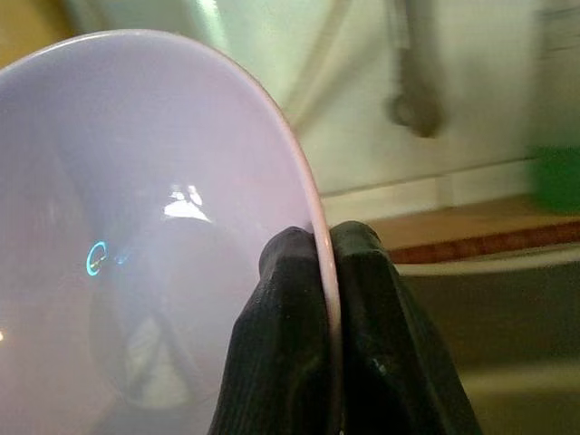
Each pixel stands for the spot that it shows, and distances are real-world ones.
Distance, the spot at pixel (312, 98) to the spot at pixel (370, 76)?
Answer: About 5.7 cm.
Are the camera and the spot at pixel (301, 238) less than 10 cm apart? Answer yes or no.
Answer: Yes.
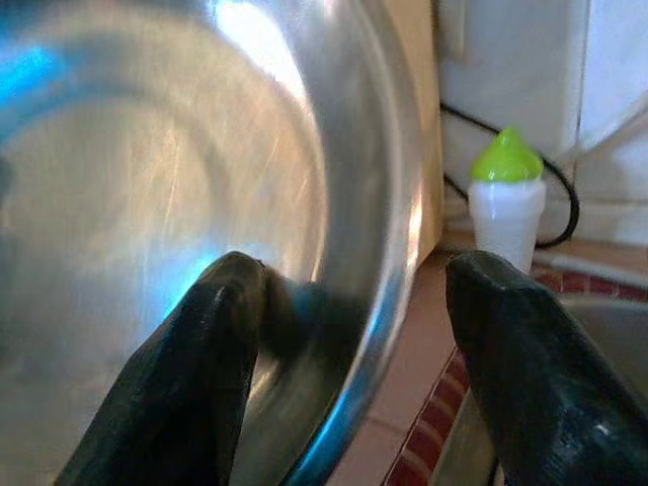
Distance, the spot at pixel (163, 127) to the spot at pixel (441, 469)?
Answer: About 20.0 cm.
Are the camera and the spot at pixel (259, 139) less than 9 cm apart? Answer yes or no.
Answer: No.
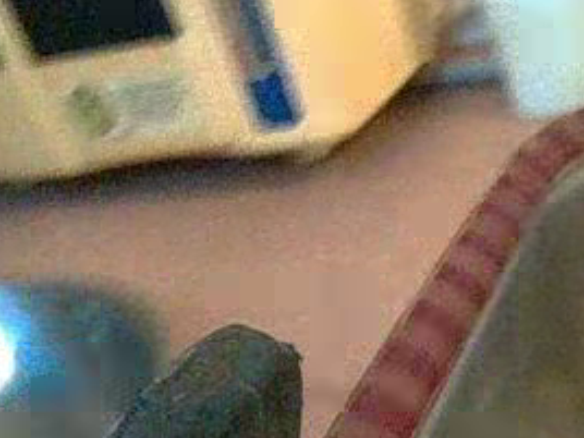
Distance, the spot at pixel (521, 116) to the spot at pixel (330, 164)?
Answer: About 7.8 cm.
Are the camera and the spot at pixel (330, 164) less than 90 cm apart? Answer yes or no.
Answer: Yes.
